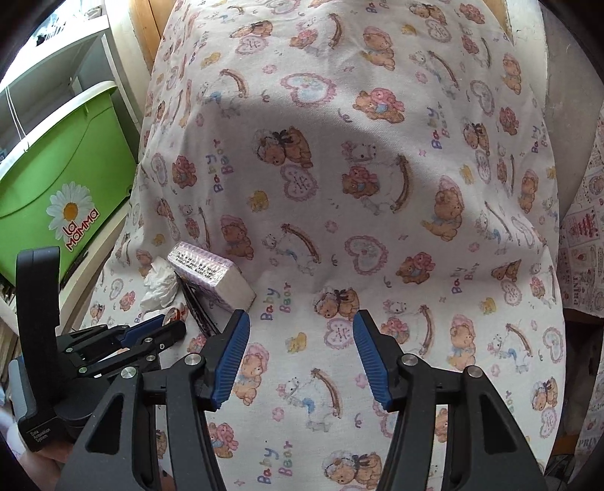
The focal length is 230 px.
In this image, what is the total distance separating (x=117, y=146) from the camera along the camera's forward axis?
13.24 inches

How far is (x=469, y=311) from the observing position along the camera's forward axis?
0.150 m

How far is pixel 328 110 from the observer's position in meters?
0.111

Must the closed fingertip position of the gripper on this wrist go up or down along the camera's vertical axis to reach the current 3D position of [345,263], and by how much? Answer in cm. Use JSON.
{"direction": "up", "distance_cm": 2.9}

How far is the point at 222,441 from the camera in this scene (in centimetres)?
12.2

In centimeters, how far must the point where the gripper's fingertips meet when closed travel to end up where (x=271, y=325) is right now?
6.0

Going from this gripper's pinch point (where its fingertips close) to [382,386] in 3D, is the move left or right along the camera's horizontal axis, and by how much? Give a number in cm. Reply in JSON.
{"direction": "right", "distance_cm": 2.7}

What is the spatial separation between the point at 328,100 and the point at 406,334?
16.7 cm

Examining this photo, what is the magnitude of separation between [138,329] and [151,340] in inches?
1.33

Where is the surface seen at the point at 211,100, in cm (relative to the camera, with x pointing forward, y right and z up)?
(12.3, -6.1, 10.4)

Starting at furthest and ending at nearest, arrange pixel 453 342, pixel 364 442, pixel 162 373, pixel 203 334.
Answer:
pixel 203 334 → pixel 453 342 → pixel 364 442 → pixel 162 373

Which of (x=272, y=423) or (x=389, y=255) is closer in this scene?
(x=272, y=423)

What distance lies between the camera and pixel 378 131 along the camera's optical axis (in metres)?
0.110

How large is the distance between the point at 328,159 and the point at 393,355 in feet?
0.360

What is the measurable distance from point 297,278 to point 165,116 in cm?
21.3

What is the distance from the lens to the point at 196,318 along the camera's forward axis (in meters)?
0.190

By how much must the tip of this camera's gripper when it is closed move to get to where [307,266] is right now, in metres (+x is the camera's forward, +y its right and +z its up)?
(0.056, 0.003, 0.027)

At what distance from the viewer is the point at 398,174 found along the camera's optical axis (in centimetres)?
11.9

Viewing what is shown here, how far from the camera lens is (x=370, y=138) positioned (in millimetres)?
111

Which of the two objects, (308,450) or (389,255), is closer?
(308,450)

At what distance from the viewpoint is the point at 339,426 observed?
121 mm

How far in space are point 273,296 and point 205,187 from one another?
10.8 centimetres

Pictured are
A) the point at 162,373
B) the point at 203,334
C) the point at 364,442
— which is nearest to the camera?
the point at 162,373

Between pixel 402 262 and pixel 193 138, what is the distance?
18.8 centimetres

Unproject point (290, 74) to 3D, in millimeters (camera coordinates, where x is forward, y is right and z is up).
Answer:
(117, -8, 116)

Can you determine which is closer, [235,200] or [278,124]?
[278,124]

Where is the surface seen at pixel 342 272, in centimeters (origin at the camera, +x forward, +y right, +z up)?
(18.5, 3.3, -1.5)
